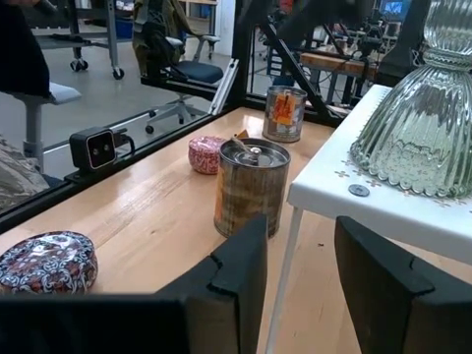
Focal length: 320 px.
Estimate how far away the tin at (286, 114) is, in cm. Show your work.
Physical size ≈ 6.9 cm
Opposite edges: (265, 112), (302, 116)
Size in the image = √((302 − 265)² + (116 − 112)²) = 37 px
Depth = focal length × physical size ÷ size in the image = 320 × 6.9 ÷ 37 = 59.7 cm
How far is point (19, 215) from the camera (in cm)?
32.9
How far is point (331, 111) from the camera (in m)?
0.746
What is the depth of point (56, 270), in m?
0.224
